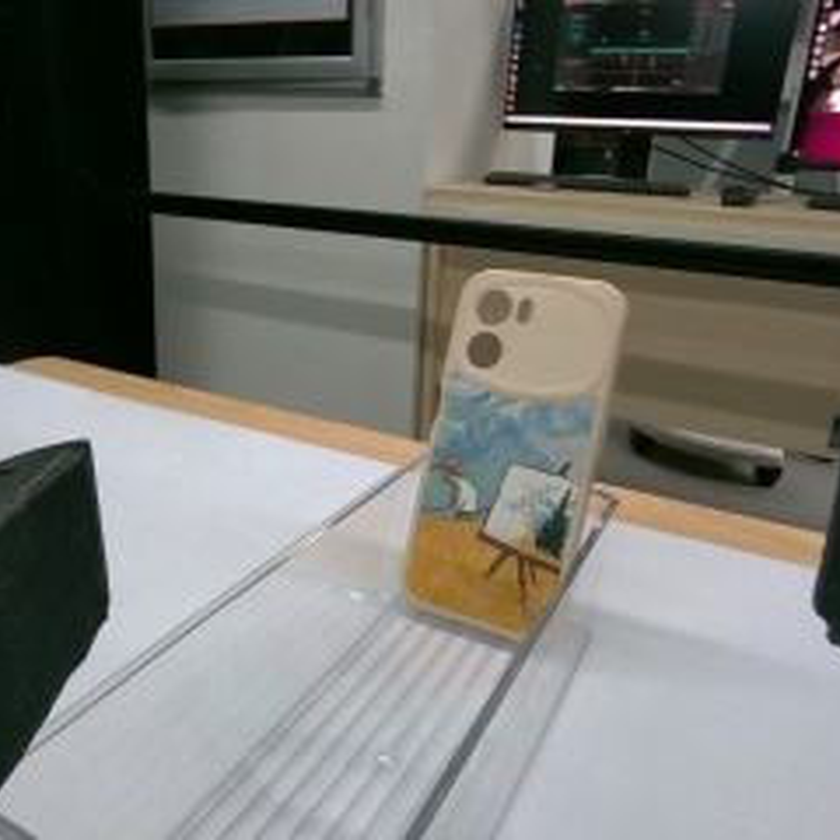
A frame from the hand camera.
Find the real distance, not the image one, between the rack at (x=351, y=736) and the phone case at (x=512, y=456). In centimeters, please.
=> About 14.1 cm apart.
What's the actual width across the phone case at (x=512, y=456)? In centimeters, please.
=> Maybe 7.7 cm.
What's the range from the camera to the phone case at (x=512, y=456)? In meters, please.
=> The phone case at (x=512, y=456) sits about 0.352 m away.
